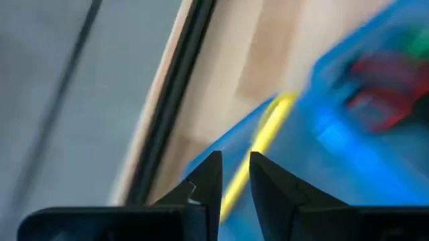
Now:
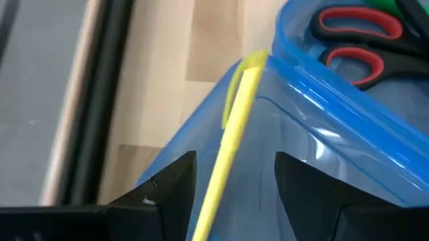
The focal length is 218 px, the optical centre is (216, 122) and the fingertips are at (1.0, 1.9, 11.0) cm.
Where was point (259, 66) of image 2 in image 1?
[289, 102]
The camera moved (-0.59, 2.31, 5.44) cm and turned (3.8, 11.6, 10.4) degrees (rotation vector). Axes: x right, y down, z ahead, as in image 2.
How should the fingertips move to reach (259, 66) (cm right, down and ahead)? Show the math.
In image 1: (289, 102)
Lens distortion: small
Without the rotation = (289, 102) rotated by (-3.8, -11.6, -10.4) degrees = (239, 109)
Shift in y = 109 - 66 = 43 px
Pixels from centre = 109 - 122 = -13 px
Depth = (focal length × move down - pixels from centre × move ahead) / shift = (218 × 2.31 - (-13) × 5.44) / 43 = (503.58 - (-70.72)) / 43 = 574.3 / 43 = 13.4 cm
Right of the camera = (x - centre x) × depth / focal length = (259 - 216) × 13.4 / 218 = 2.6 cm
Down from the camera = (y - centre y) × depth / focal length = (66 - 122) × 13.4 / 218 = -3.4 cm
From the fingertips = (right, down, depth) - fingertips = (2.6, -3.4, 13.4) - (1.0, 1.9, 11.0) = (1.6, -5.3, 2.4) cm
Is that point where the fingertips would close? no
